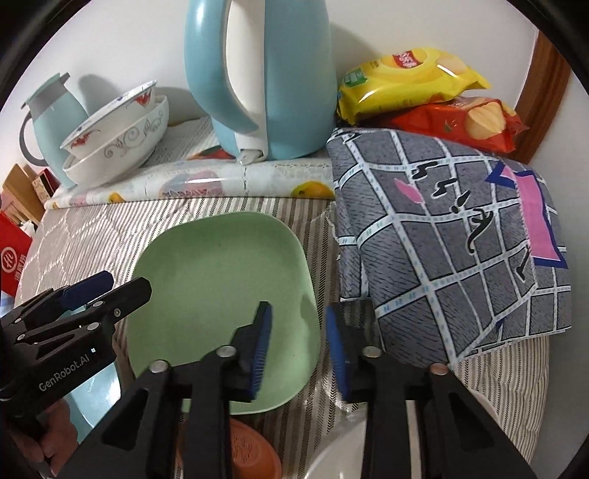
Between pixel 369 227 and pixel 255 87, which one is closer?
pixel 369 227

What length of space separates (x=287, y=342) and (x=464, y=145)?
0.706 feet

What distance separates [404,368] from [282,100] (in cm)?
20.5

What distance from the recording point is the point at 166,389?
55 millimetres

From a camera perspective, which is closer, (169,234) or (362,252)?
(362,252)

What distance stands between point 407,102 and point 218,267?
0.247 m

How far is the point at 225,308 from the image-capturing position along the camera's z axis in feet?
0.508

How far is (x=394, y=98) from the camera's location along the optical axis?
184mm

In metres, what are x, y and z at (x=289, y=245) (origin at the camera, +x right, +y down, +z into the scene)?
(-0.007, -0.004, 0.156)

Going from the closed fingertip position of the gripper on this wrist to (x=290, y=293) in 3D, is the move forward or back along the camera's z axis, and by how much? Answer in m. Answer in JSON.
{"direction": "forward", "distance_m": 0.021}

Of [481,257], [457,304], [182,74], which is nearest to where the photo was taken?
[457,304]

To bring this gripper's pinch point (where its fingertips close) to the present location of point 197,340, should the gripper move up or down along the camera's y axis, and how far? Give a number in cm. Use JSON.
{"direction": "down", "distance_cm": 2.9}

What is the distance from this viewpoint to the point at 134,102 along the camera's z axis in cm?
18.0

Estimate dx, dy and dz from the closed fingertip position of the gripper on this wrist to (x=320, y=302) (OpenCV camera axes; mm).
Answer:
(15, 2, 36)

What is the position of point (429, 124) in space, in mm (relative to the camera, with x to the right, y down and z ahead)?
(136, -131, 180)

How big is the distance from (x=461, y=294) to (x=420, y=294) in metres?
0.038

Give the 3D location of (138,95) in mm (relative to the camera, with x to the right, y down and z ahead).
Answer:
(-200, -193, 178)

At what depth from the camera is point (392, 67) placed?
0.588 ft

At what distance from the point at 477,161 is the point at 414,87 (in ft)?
0.350

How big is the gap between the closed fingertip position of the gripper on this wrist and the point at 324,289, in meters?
0.045

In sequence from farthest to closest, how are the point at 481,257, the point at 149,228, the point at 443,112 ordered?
the point at 149,228 > the point at 443,112 > the point at 481,257

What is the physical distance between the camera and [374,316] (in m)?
0.159

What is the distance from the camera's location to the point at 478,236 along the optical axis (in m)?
0.136

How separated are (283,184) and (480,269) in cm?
17.7

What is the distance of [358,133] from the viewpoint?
6.07 inches

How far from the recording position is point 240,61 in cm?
12.9
